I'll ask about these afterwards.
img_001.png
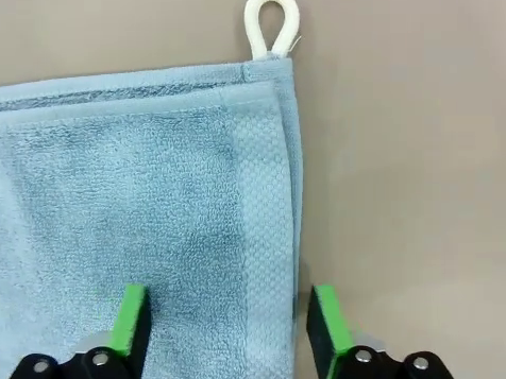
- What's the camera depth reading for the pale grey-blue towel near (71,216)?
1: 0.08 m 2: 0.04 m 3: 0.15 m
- 3
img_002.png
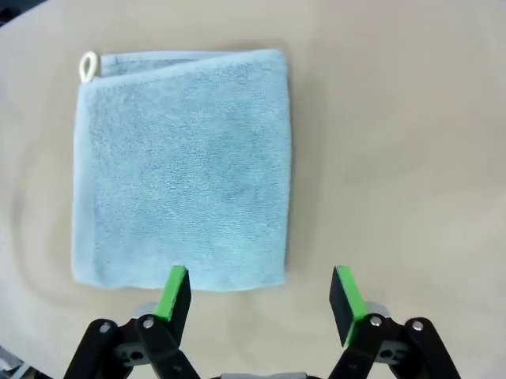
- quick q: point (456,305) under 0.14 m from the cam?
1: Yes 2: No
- 2
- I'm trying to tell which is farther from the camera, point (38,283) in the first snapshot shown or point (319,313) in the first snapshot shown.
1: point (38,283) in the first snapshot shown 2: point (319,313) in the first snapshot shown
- 1
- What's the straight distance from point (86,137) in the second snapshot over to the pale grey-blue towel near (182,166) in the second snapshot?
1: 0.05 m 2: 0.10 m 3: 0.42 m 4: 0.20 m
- 2
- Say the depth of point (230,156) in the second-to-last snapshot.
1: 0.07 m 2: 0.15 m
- 2
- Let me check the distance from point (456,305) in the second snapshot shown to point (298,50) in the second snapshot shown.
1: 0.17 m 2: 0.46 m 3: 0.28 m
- 3
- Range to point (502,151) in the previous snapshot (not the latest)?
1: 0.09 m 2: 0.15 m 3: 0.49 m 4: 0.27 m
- 2
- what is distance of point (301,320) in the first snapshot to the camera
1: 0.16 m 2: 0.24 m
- 1
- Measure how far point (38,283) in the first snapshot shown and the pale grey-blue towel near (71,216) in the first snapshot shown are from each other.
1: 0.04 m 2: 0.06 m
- 1
